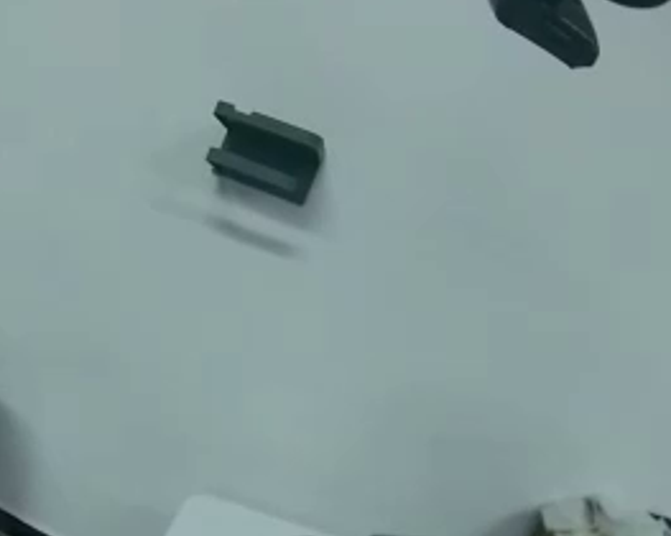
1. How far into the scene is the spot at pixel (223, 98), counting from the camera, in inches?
26.3 in
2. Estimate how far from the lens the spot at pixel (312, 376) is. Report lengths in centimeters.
67.3 cm
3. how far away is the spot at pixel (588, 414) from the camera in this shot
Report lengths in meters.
0.662 m
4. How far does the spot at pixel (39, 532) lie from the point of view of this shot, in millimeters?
682 mm
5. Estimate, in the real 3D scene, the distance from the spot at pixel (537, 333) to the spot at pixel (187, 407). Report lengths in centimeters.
68.4 cm
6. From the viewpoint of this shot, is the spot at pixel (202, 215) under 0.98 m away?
yes
